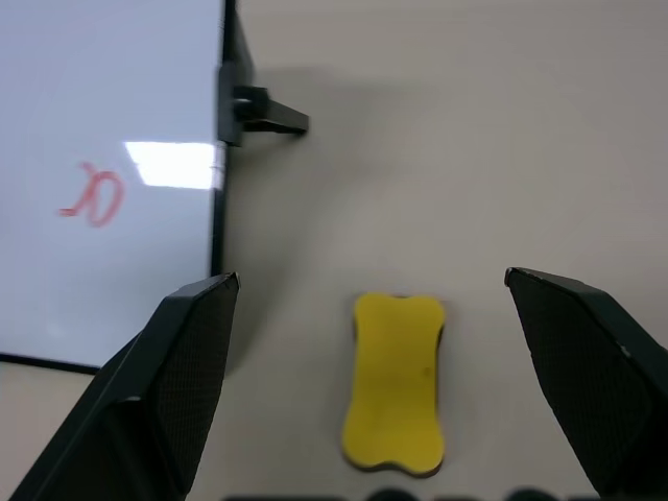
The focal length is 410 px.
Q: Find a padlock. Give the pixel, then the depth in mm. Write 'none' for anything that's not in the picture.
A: none
